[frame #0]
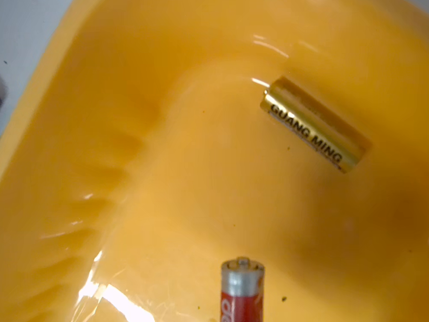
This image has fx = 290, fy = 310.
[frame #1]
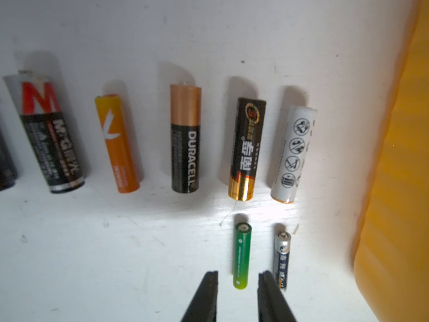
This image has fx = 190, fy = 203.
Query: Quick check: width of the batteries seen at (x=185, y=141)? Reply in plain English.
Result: 1.3 cm wide.
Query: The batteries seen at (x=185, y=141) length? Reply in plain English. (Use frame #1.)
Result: It's 4.7 cm long.
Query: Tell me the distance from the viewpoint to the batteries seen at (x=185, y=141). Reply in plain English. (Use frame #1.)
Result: I'd say 8.9 cm.
